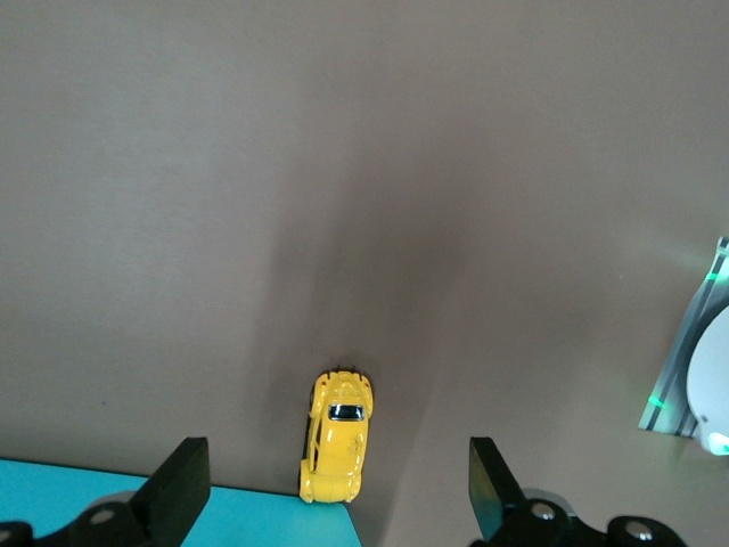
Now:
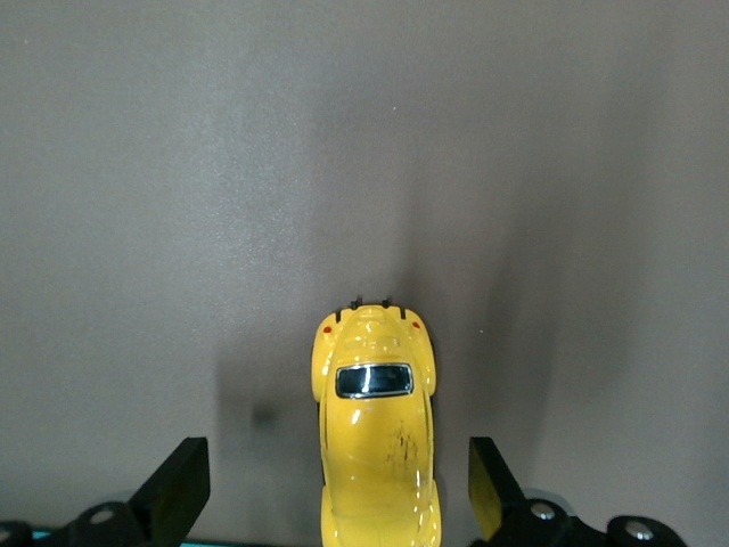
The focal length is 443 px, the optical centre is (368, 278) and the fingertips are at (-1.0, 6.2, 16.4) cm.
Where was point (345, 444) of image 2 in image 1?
[330, 440]
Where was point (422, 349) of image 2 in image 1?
[368, 398]
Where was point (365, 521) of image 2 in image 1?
[326, 478]
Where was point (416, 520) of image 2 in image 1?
[351, 479]
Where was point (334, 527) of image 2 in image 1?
[308, 479]
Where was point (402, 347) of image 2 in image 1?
[360, 397]
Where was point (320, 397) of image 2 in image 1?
[316, 416]
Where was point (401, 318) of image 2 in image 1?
[360, 380]
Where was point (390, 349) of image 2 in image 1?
[354, 397]
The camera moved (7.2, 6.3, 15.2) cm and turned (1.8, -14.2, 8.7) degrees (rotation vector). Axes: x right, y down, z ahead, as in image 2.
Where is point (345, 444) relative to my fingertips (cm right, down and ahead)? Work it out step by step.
Same point in image 1: (330, 440)
Lens distortion: small
Corrected for the turn = (330, 440) rotated by (-1.8, 14.2, -8.7) degrees = (467, 454)
Disparity in x = 467 - 345 = 122 px
Pixels from centre = 467 - 368 = 99 px
Depth = (focal length * move right - pixels from centre * move ahead) / disparity = (443 * 7.2 - 99 * 15.2) / 122 = (3189.6 - 1504.8) / 122 = 1684.8 / 122 = 13.8 cm
Right of the camera = (x - centre x) * depth / focal length = (345 - 368) * 13.8 / 443 = -0.7 cm
Down from the camera = (y - centre y) * depth / focal length = (444 - 278) * 13.8 / 443 = 5.2 cm
Offset = (right, down, depth) - fingertips = (-0.7, 5.2, 13.8) - (-1.0, 6.2, 16.4) = (0.3, -1.0, -2.6) cm
Between the fingers? maybe
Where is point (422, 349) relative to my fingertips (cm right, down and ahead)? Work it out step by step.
Same point in image 1: (368, 398)
Lens distortion: small
Corrected for the turn = (368, 398) rotated by (-1.8, 14.2, -8.7) degrees = (501, 408)
Disparity in x = 501 - 422 = 79 px
Pixels from centre = 501 - 368 = 133 px
Depth = (focal length * move right - pixels from centre * move ahead) / disparity = (443 * 7.2 - 133 * 15.2) / 79 = (3189.6 - 2021.6) / 79 = 1168 / 79 = 14.8 cm
Right of the camera = (x - centre x) * depth / focal length = (422 - 368) * 14.8 / 443 = 1.8 cm
Down from the camera = (y - centre y) * depth / focal length = (349 - 278) * 14.8 / 443 = 2.4 cm
Offset = (right, down, depth) - fingertips = (1.8, 2.4, 14.8) - (-1.0, 6.2, 16.4) = (2.8, -3.8, -1.6) cm
Between the fingers? no
